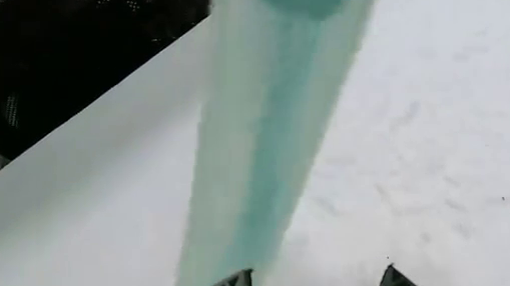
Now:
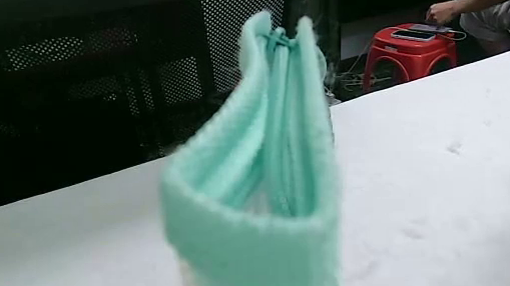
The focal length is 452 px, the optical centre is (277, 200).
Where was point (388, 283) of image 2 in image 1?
[431, 127]
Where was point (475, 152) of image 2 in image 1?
out of view
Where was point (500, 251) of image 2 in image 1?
out of view
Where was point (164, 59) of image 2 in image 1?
out of view
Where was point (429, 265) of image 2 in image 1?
[474, 94]
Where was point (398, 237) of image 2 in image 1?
[433, 72]
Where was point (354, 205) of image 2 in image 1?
[377, 50]
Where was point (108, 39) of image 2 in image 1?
out of view
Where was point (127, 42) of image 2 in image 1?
out of view
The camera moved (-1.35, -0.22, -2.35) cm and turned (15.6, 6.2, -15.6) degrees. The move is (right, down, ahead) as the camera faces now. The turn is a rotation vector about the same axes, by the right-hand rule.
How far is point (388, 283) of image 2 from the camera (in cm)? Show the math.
Same point in image 1: (431, 127)
Lens distortion: small
Without the rotation = (431, 127) rotated by (-15.6, -6.2, 15.6) degrees = (376, 286)
Disparity in x = 376 - 388 = -12 px
Pixels from centre = 376 - 277 = 99 px
Depth = (focal length * move right - pixels from centre * move ahead) / disparity = (452 * (-1.35) - 99 * (-2.35)) / (-12) = (-610.2 - (-232.65)) / (-12) = -377.55 / (-12) = 31.5 cm
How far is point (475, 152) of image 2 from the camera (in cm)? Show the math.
Same point in image 1: out of view, so can't triangulate
Depth by eye: about 40.2 cm
